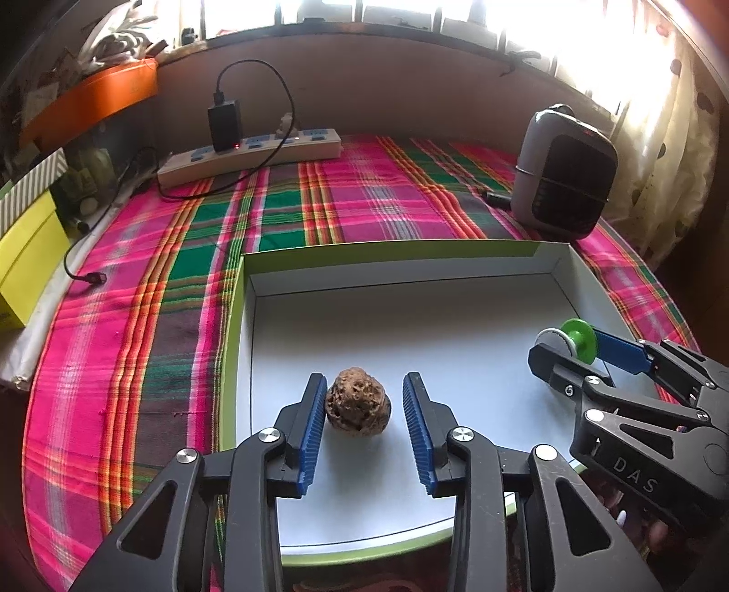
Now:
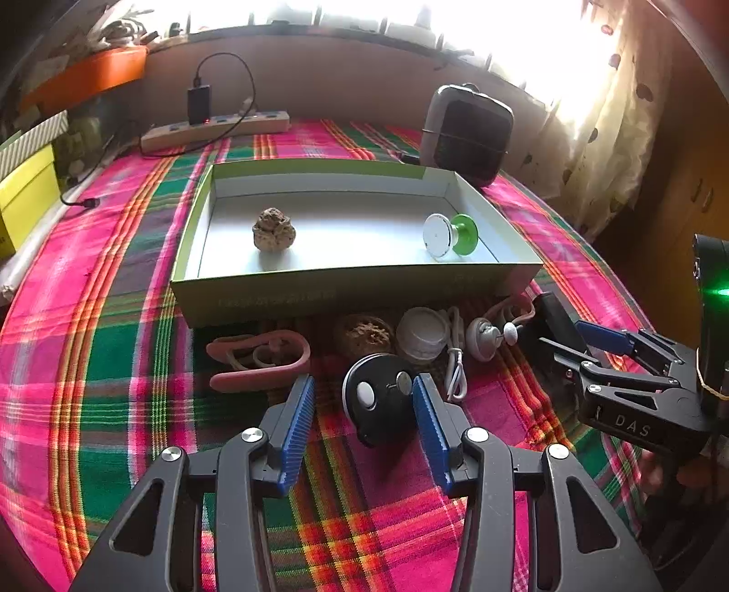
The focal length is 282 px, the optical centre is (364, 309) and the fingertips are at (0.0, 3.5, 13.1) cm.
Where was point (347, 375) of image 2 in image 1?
out of view
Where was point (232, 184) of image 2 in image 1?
[276, 279]
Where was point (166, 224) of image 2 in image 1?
[191, 341]
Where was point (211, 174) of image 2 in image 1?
[244, 265]
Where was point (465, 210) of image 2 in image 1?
[581, 305]
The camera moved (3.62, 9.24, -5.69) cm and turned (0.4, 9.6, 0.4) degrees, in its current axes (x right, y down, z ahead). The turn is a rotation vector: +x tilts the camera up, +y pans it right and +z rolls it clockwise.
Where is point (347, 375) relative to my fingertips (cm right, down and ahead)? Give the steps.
Same point in image 1: out of view, so can't triangulate
Depth ≈ 10.9 cm
Right of the camera = (x - centre x) × depth / focal length = (347 - 364) × 10.9 / 282 = -0.7 cm
Down from the camera = (y - centre y) × depth / focal length = (375 - 309) × 10.9 / 282 = 2.6 cm
From the fingertips = (right, down, depth) - fingertips = (-0.7, 2.6, 10.9) - (0.0, 3.5, 13.1) = (-0.7, -0.9, -2.2) cm
Between the fingers? maybe
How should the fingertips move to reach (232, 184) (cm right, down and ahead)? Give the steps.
Same point in image 1: (276, 279)
Lens distortion: too large to triangulate
Depth ≈ 20.7 cm
Right of the camera ≈ -11.4 cm
Down from the camera ≈ -10.9 cm
From the fingertips = (right, down, depth) - fingertips = (-11.4, -10.9, 20.7) - (0.0, 3.5, 13.1) = (-11.4, -14.4, 7.6) cm
Between the fingers? no
